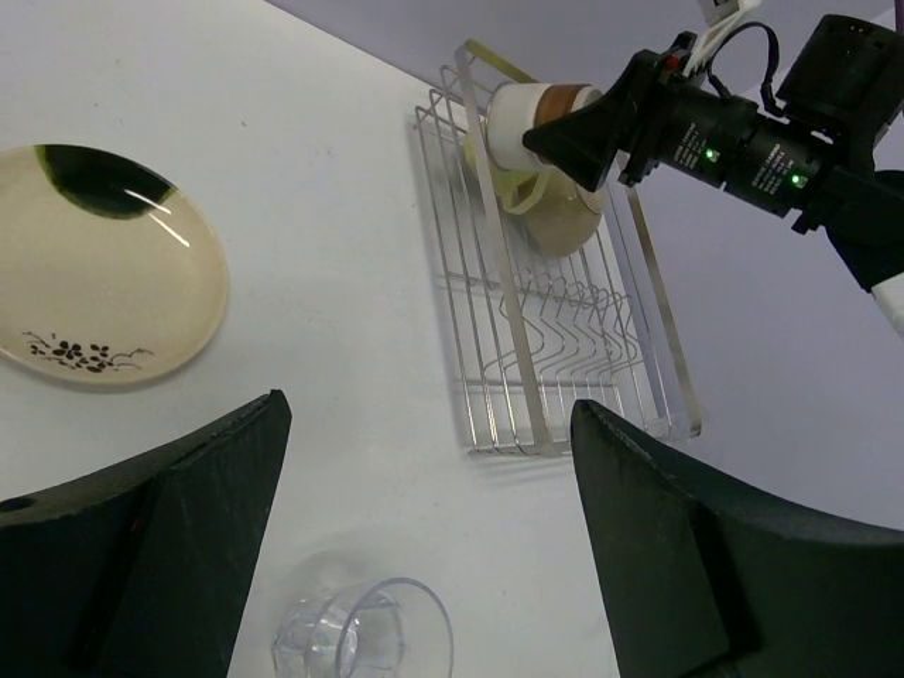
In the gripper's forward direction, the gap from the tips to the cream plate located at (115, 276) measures 168 mm.
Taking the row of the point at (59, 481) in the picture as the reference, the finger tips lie above it.
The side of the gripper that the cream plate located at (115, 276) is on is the left.
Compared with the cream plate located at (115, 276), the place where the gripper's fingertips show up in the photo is lower.
